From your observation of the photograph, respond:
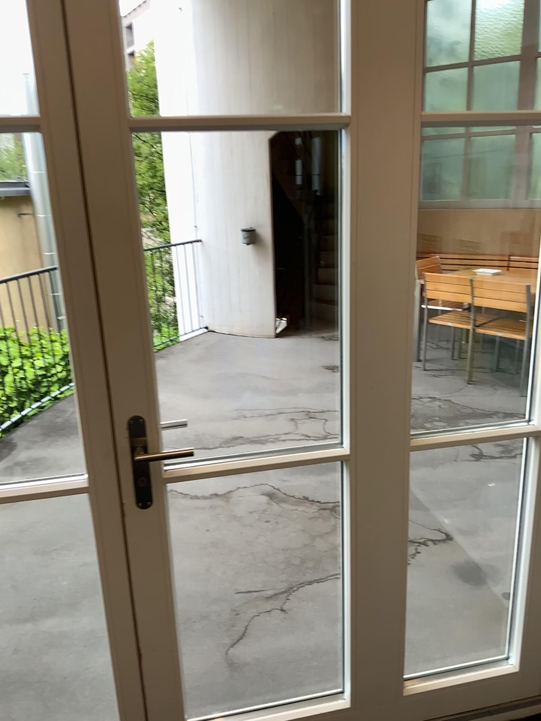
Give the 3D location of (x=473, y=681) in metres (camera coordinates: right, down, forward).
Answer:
(0.61, 0.99, 1.80)

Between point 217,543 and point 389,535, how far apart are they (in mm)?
1348

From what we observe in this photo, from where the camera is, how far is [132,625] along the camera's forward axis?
1.49 metres

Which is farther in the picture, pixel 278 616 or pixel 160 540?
pixel 278 616

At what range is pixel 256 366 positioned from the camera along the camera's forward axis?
13.5 ft

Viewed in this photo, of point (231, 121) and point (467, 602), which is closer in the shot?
point (231, 121)

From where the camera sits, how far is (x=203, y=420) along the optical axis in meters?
4.12

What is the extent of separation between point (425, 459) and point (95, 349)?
202 centimetres

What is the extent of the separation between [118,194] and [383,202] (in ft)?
1.89

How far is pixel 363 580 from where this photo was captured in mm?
1596

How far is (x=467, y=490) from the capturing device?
2.49m

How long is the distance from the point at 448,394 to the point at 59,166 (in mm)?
1971

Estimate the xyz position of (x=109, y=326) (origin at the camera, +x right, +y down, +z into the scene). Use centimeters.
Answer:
(-34, -6, 128)

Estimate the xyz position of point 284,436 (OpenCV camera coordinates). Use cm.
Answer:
(10, 55, 395)

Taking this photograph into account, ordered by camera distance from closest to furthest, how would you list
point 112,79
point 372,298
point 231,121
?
point 112,79, point 231,121, point 372,298

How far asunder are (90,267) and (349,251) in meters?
0.57

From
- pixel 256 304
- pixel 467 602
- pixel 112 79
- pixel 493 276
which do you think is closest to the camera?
pixel 112 79

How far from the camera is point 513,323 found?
6.94 ft

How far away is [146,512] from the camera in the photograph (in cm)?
143

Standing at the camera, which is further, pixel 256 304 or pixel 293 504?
pixel 256 304

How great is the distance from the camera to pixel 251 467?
1404 mm

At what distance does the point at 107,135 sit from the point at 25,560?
211 centimetres

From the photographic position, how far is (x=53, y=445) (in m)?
3.57
